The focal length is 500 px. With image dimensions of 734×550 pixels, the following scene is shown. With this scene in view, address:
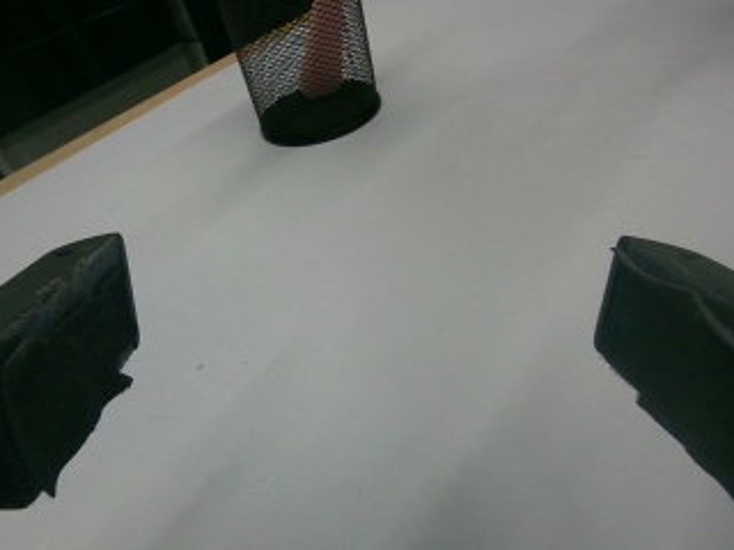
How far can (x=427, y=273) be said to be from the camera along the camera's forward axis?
19.9 centimetres

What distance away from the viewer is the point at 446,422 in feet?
0.49

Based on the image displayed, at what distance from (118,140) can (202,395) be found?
29.6cm

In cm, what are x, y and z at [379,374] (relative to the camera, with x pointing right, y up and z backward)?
(0.4, -3.3, -16.6)

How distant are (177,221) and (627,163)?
22.5 cm

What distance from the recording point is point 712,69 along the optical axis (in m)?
0.28

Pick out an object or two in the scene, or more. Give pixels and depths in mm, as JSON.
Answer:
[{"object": "cup", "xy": [310, 69], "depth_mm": 291}]

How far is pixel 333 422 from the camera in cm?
15.5

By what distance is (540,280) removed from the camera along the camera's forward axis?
185mm

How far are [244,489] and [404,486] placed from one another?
0.154 ft

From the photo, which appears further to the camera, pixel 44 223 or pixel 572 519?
pixel 44 223

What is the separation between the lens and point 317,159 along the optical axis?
0.950ft

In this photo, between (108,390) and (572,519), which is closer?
(108,390)

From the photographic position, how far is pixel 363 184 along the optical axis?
259 mm

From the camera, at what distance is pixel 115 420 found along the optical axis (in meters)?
0.17

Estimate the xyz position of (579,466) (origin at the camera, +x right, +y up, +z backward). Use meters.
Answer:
(0.055, -0.050, -0.133)

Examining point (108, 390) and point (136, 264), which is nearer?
point (108, 390)

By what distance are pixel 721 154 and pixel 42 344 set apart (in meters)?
0.26
